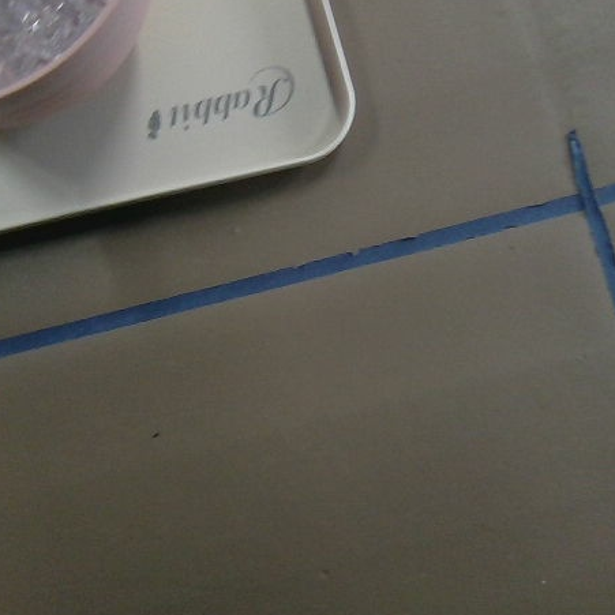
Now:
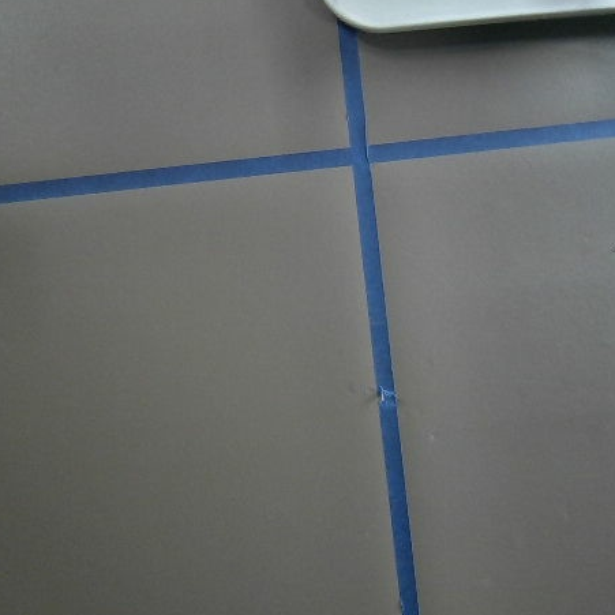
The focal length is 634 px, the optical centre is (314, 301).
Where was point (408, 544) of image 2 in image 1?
out of view
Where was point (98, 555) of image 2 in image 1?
out of view
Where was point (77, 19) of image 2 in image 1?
out of view
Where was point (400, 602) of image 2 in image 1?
out of view
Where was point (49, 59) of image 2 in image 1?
out of view
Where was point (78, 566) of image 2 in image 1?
out of view
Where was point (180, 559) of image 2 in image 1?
out of view
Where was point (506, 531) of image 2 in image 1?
out of view
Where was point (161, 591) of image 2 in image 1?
out of view
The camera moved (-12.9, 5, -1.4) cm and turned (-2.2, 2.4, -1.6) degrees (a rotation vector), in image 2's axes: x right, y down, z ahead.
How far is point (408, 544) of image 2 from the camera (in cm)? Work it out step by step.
In image 1: out of view, so can't triangulate
Depth by eye: about 35.6 cm
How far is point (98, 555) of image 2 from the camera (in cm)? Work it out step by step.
In image 1: out of view, so can't triangulate
Depth by eye: about 35.3 cm
